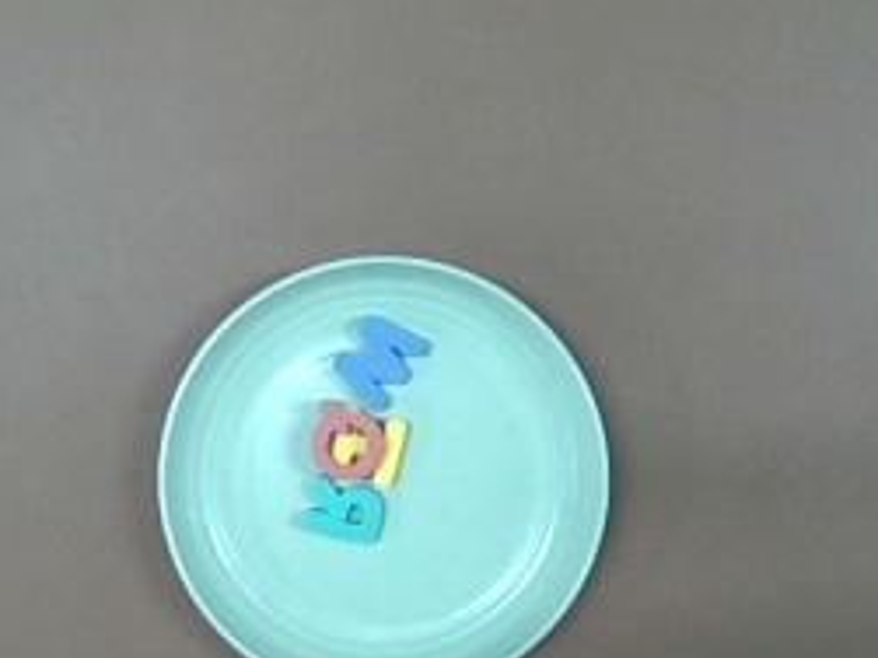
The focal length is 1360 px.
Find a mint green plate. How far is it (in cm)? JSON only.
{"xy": [404, 610], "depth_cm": 62.6}
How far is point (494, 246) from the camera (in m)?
0.613
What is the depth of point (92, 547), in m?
0.632
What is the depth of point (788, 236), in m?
0.611
